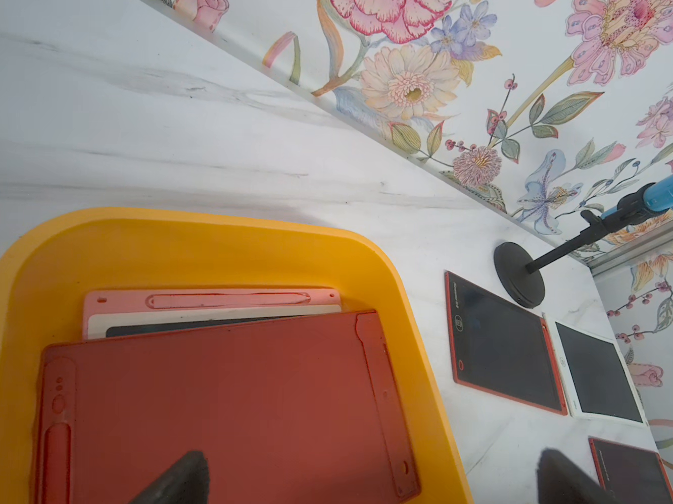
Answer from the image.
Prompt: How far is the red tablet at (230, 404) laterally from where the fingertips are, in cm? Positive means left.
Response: 9.3

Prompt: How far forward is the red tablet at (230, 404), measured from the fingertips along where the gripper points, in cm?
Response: 9.8

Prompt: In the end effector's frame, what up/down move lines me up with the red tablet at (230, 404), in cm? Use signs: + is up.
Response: -7.8

